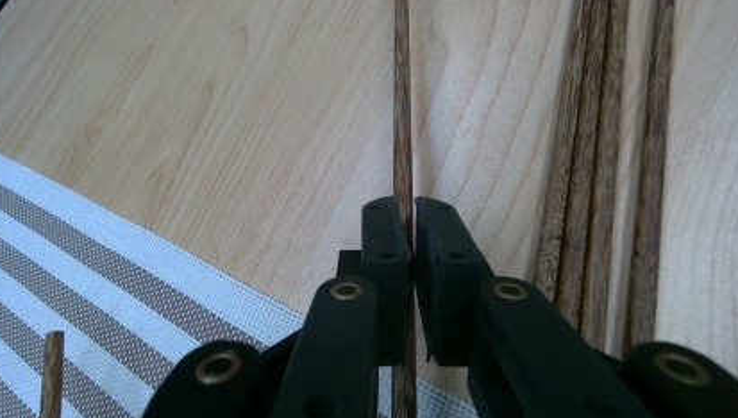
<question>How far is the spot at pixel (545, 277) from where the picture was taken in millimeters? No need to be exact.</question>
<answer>~108 mm.</answer>
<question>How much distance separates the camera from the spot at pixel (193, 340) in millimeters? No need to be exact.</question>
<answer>~142 mm.</answer>
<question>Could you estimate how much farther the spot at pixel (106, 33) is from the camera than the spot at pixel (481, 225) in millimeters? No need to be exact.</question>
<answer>~106 mm.</answer>
